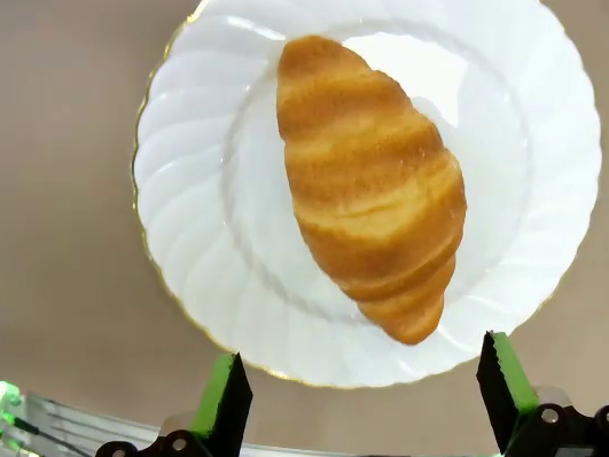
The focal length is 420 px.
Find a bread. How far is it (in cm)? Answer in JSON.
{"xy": [375, 180], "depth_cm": 14.4}
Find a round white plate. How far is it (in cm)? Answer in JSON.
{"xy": [482, 57], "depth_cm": 15.9}
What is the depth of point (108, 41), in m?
0.152
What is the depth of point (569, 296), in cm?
23.4
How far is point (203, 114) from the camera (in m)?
0.161
